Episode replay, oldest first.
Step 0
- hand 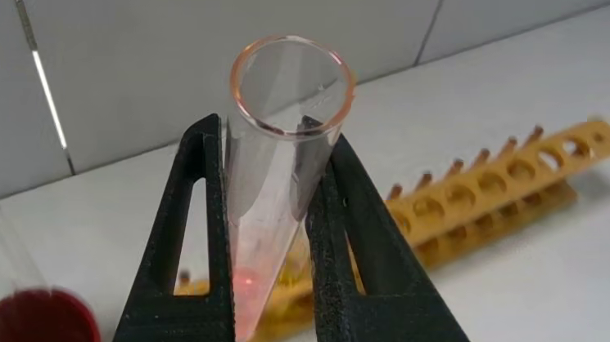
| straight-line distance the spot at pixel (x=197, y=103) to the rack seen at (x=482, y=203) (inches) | 10 |
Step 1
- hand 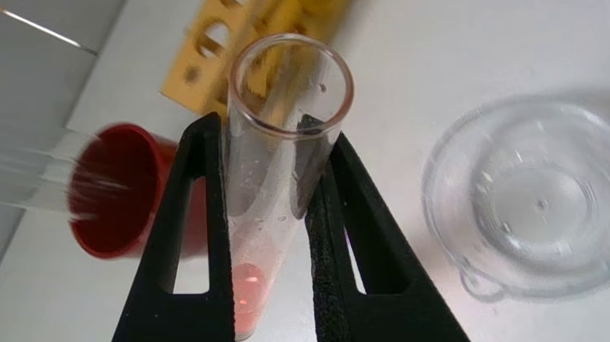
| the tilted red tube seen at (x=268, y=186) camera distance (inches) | 4 |
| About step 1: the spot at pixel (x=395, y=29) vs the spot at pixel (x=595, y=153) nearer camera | spot at pixel (x=595, y=153) |
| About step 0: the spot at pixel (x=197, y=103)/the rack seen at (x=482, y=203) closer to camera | rack seen at (x=482, y=203) |
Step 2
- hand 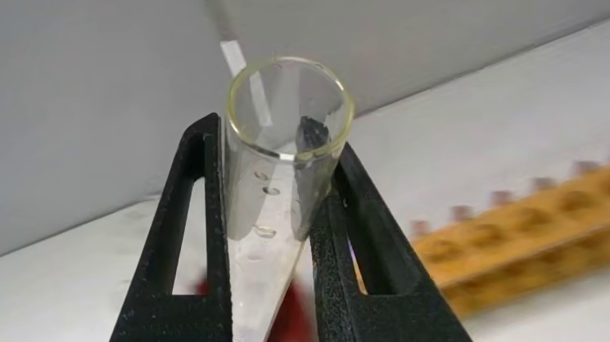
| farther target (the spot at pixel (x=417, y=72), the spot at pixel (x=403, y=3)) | spot at pixel (x=417, y=72) |
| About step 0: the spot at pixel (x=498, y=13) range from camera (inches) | 25 |
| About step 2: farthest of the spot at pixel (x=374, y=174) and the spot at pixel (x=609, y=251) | spot at pixel (x=374, y=174) |
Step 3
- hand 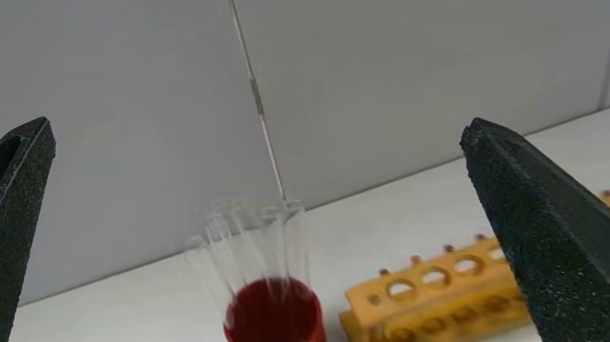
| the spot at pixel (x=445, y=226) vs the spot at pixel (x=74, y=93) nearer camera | spot at pixel (x=74, y=93) |
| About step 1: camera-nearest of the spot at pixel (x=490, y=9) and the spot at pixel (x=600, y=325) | spot at pixel (x=600, y=325) |
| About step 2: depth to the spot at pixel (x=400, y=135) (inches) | 21 |
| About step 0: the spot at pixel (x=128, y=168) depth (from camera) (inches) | 19 |
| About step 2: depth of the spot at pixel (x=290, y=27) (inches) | 17 |
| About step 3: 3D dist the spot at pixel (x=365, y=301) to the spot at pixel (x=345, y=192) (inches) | 9 |
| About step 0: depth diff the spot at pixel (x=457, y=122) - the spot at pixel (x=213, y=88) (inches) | 4 |
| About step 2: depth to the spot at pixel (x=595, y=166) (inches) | 18 |
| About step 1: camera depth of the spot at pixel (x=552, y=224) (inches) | 11 |
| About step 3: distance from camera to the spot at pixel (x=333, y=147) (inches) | 23 |
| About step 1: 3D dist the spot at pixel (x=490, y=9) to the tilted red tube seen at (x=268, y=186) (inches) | 10 |
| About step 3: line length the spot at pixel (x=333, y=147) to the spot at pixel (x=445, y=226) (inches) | 6 |
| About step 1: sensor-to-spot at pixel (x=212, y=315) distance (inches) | 3 |
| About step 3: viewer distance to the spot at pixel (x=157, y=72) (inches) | 19 |
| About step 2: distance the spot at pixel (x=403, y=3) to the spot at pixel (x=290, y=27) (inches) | 4 |
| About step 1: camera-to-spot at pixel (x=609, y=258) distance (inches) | 11 |
